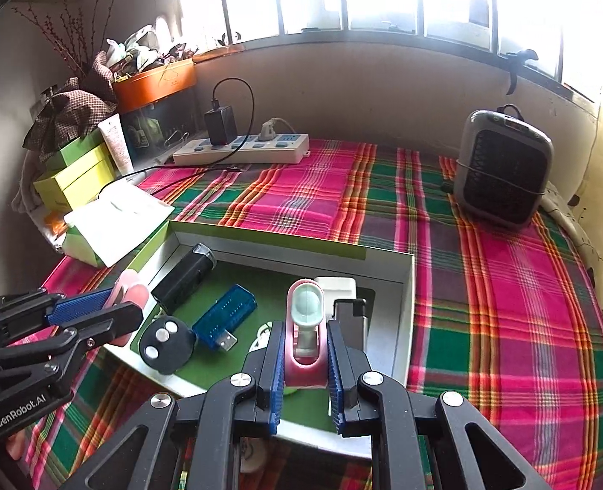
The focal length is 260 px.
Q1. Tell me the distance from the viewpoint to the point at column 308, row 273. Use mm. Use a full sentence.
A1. Measured from the camera, the point at column 308, row 273 is 229 millimetres away.

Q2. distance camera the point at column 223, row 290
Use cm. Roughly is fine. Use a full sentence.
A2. Relative to the camera, the point at column 223, row 290 sits at a depth of 22 centimetres.

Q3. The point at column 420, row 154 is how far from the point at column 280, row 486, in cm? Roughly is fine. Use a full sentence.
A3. In the real scene, the point at column 280, row 486 and the point at column 420, row 154 are separated by 49 centimetres, point to point.

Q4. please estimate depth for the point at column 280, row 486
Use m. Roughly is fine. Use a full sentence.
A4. Seen from the camera, the point at column 280, row 486 lies at a depth of 0.11 metres.

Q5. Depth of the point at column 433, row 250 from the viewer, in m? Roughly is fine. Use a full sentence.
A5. The point at column 433, row 250 lies at roughly 0.24 metres from the camera.

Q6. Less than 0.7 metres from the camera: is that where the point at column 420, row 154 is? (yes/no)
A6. Yes.

